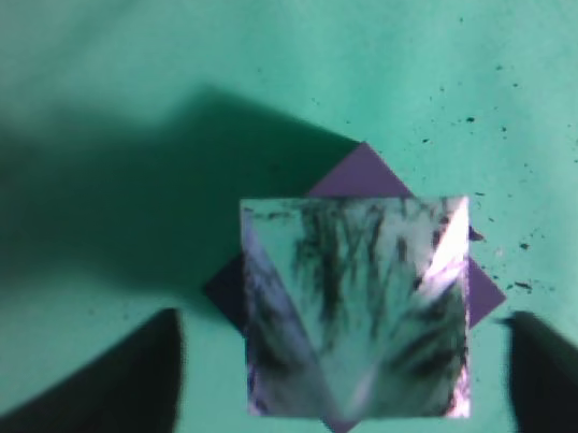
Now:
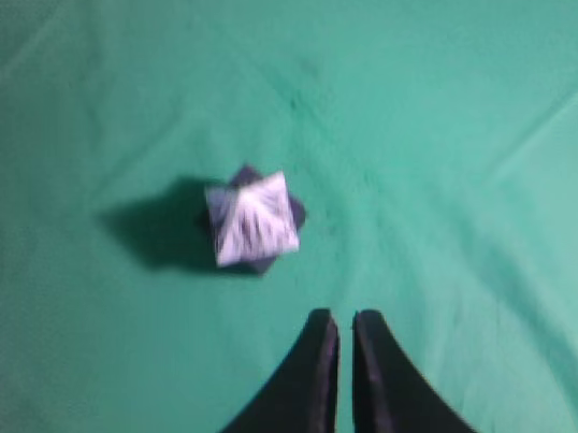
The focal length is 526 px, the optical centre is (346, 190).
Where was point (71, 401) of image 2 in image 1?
out of view
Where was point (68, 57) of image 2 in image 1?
out of view
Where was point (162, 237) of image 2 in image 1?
[150, 236]
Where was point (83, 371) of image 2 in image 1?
out of view
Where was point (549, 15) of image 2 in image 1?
out of view
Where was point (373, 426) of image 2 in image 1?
on the gripper
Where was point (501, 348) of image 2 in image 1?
out of view
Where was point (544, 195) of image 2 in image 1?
out of view
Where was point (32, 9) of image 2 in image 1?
out of view
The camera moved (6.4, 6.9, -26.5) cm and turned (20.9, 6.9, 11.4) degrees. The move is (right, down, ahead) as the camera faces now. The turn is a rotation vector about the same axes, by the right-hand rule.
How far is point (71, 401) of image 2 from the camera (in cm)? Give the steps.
In image 1: out of view, so can't triangulate
Depth by eye ≈ 40.5 cm
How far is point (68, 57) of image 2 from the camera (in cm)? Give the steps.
In image 1: out of view, so can't triangulate
Depth by eye ≈ 50.1 cm
